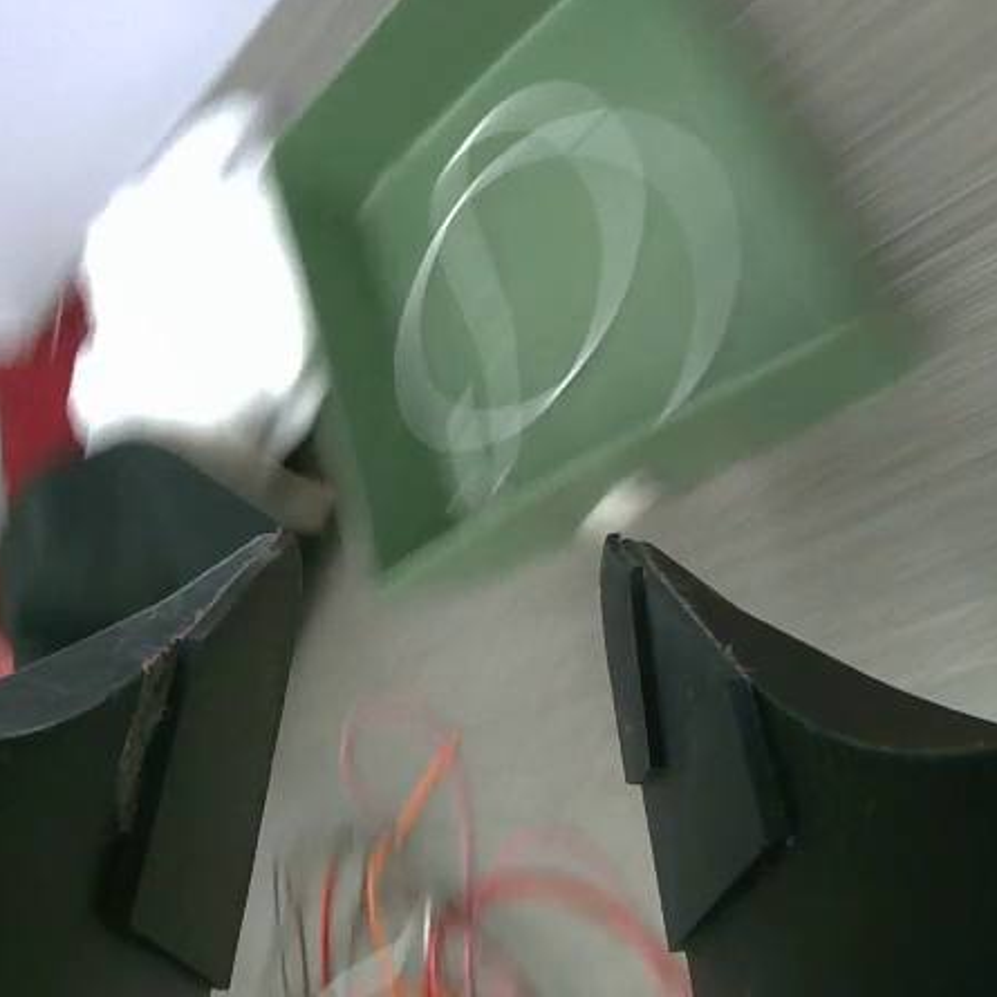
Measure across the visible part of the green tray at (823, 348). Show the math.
Actual size ≈ 18.4 cm
Opposite edges: (319, 328), (778, 109)
Apparent size = √((778 − 319)² + (328 − 109)²) = 509 px
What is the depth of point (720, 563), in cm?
28.7
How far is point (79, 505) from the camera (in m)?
0.439
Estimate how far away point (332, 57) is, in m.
0.438
